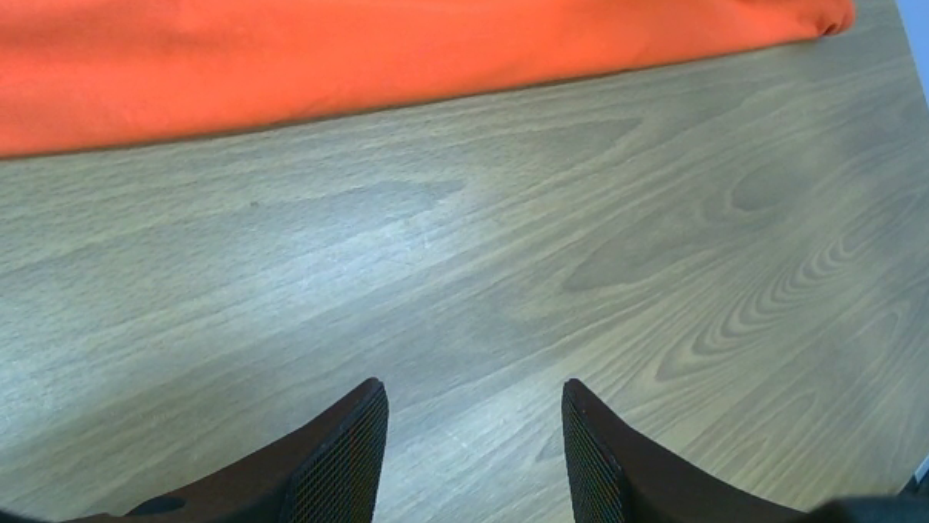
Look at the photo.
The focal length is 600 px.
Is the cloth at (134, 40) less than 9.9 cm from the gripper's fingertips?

no

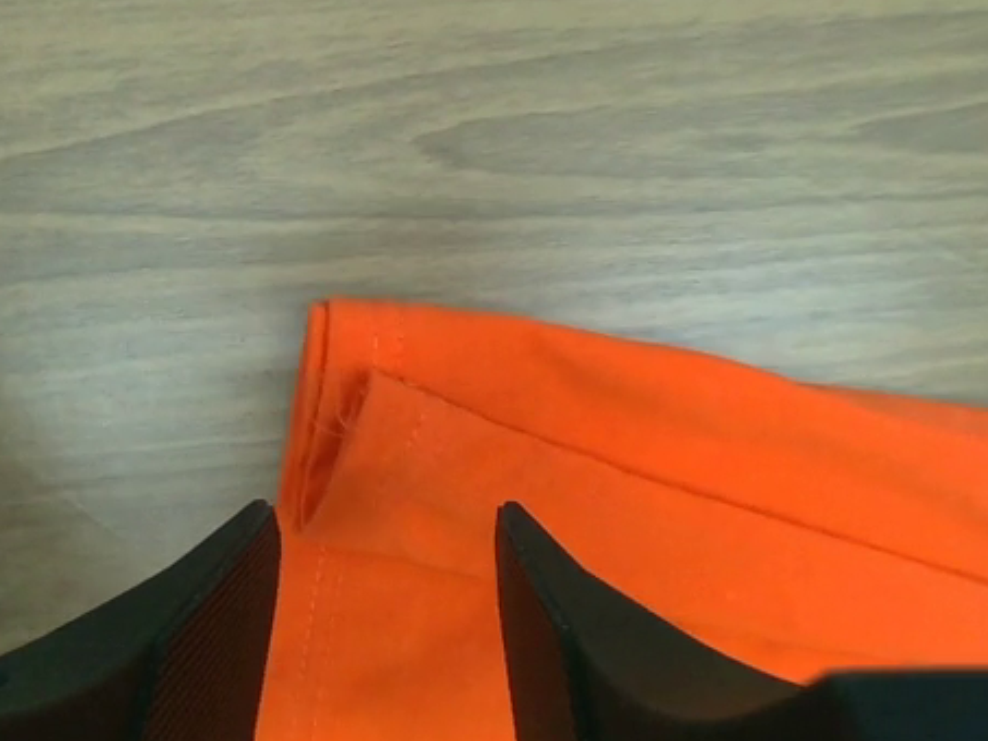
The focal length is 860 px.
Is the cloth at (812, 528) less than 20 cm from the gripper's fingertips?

yes

